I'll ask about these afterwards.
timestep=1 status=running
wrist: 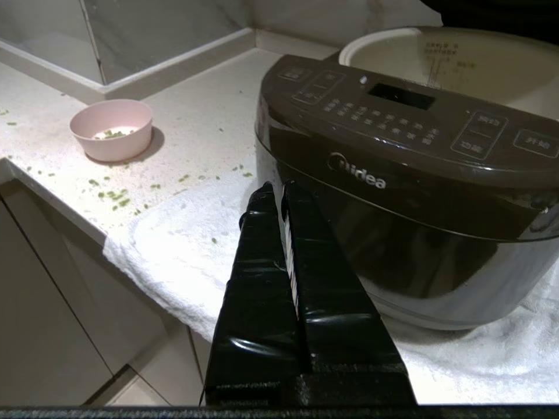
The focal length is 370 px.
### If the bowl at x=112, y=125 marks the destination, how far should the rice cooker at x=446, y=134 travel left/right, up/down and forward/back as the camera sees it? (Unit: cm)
33.9 cm to the left / 9.4 cm up / 37.7 cm forward

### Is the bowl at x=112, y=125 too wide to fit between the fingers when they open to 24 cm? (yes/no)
no

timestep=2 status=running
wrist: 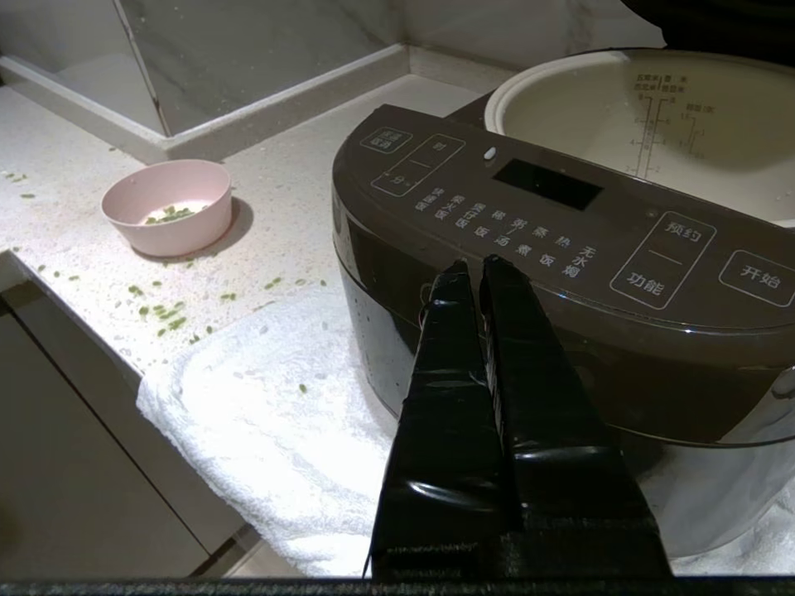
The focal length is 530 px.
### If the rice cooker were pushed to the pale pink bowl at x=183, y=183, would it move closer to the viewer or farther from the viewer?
farther

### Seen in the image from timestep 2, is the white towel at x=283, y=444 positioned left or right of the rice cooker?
left

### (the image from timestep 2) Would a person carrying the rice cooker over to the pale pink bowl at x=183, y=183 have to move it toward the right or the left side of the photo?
left

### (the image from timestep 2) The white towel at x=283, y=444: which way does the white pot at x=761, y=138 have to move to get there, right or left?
left

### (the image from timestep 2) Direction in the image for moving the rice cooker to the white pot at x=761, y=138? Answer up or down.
up

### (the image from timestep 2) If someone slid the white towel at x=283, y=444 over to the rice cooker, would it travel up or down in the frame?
up

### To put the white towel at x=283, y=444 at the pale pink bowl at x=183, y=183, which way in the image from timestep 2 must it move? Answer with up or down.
up

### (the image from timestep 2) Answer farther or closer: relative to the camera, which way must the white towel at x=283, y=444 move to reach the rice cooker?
closer

